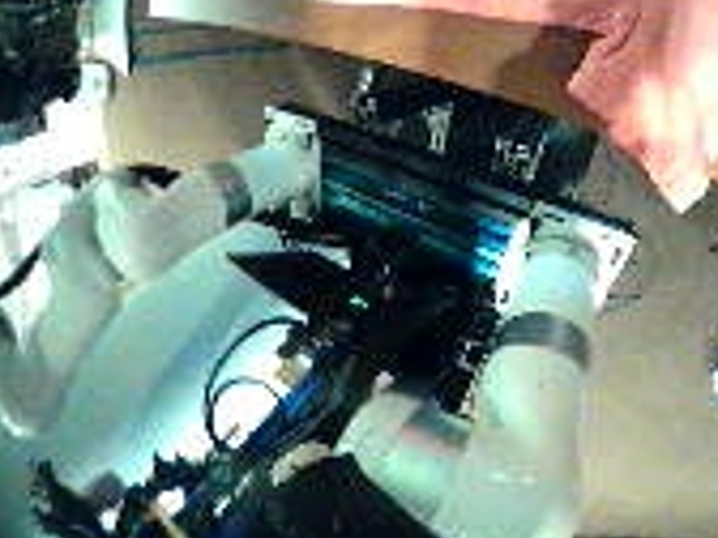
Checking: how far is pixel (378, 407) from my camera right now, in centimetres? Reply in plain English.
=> Around 23.2 cm.
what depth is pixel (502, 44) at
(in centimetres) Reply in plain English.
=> Estimated at 21.5 cm.
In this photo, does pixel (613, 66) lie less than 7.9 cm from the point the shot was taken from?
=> no
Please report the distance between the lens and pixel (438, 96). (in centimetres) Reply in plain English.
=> I'd estimate 57.1 cm.
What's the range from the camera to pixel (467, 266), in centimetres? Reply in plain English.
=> 45.6 cm, roughly.
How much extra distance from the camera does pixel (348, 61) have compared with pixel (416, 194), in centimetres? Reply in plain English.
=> Close to 73.1 cm.
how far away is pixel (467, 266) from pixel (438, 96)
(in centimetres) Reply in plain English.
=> Roughly 36.4 cm in a straight line.
